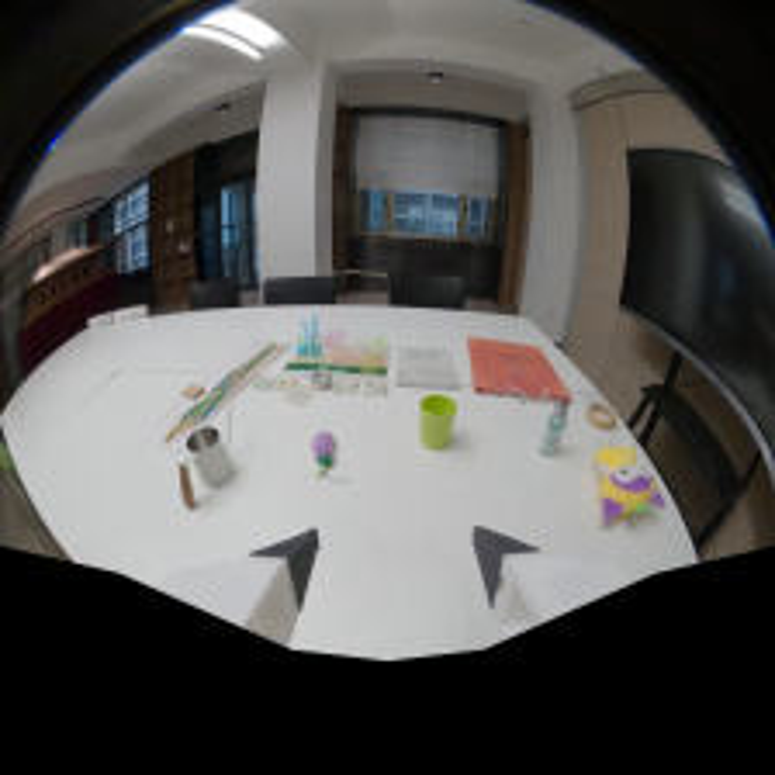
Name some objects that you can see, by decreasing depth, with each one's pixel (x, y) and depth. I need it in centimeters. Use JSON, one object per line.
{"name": "black chair", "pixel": [209, 295], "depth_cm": 195.0}
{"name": "black chair", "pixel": [406, 288], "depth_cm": 187.2}
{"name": "black chair", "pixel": [278, 288], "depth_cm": 176.1}
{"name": "gray book", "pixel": [416, 365], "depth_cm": 88.3}
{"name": "red folder", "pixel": [499, 368], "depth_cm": 87.8}
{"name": "tape roll", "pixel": [600, 416], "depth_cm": 68.6}
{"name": "green plastic cup", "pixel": [437, 413], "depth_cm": 61.8}
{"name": "purple eggplant toy", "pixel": [323, 444], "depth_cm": 56.4}
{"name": "patterned bottle", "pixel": [555, 427], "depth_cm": 53.5}
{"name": "metal mug", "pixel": [205, 448], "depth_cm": 50.5}
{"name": "yellow purple plush toy", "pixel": [627, 489], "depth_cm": 38.3}

